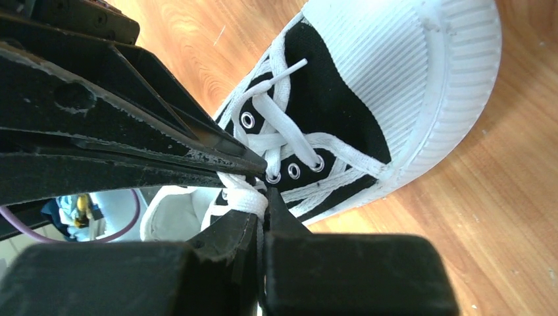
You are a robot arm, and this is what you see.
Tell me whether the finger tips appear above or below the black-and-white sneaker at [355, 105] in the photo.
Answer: below
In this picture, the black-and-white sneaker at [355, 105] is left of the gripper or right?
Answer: right
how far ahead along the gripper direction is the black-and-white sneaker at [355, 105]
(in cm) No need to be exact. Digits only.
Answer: 1
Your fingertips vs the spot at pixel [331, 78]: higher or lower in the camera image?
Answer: lower
